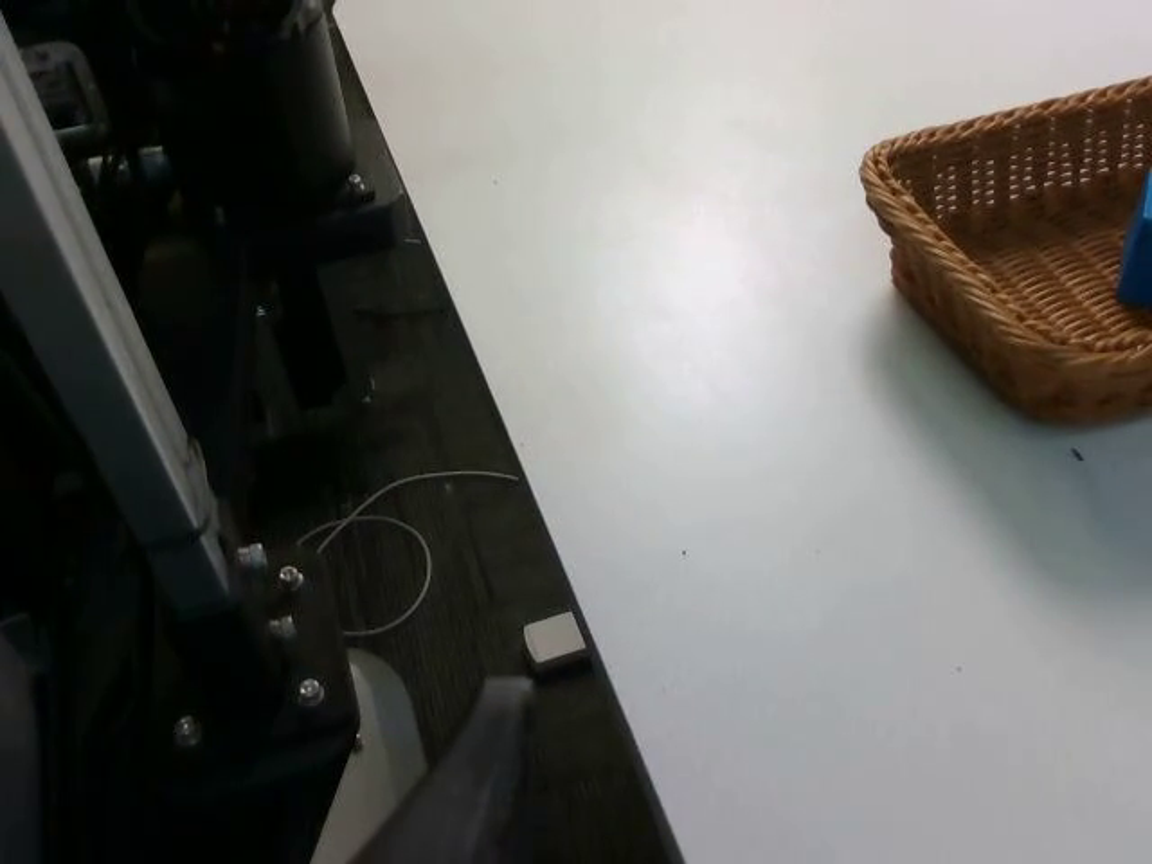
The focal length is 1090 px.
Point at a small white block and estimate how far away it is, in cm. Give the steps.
Location: (557, 639)
Endpoints: (546, 617), (563, 676)
Size in pixels = sqrt((563 - 546)**2 + (676 - 617)**2) = 61 px
Actual size ~ 7.3 cm
Distance from the camera = focal length * actual size / size in pixels = 1090 * 7.3 / 61 = 130.4 cm
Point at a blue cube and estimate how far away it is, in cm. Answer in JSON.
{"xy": [1138, 242], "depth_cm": 55.5}
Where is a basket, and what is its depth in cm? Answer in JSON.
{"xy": [974, 234], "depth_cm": 62.8}
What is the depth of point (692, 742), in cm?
43.1
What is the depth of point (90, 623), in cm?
46.0
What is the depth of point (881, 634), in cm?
46.1
